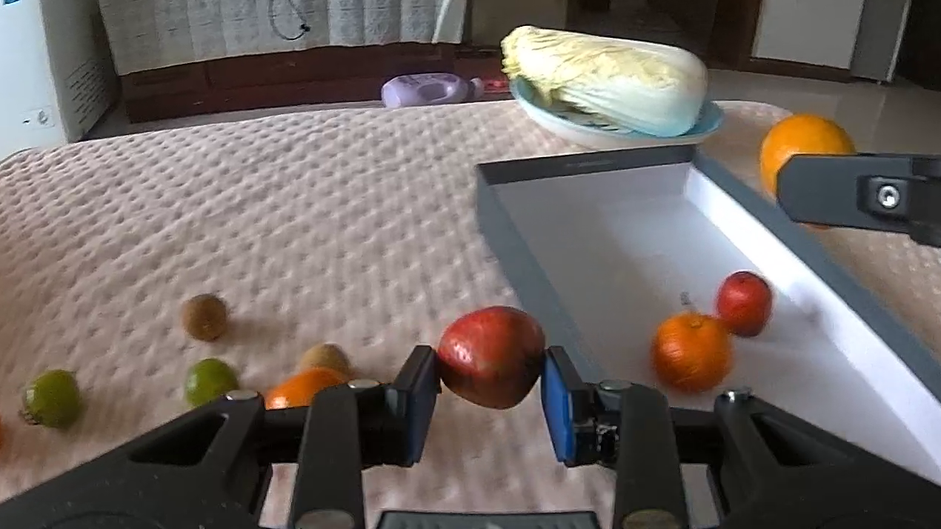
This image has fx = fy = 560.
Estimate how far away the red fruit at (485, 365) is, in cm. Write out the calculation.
Actual size ≈ 2.7 cm
Opposite edges: (468, 400), (514, 308)
Size in pixels = √((514 - 468)² + (400 - 308)²) = 103 px
Distance = focal length · actual size / size in pixels = 560 · 2.7 / 103 = 14.7 cm
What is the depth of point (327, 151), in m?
0.44
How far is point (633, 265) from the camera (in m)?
0.33
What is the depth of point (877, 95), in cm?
259.5
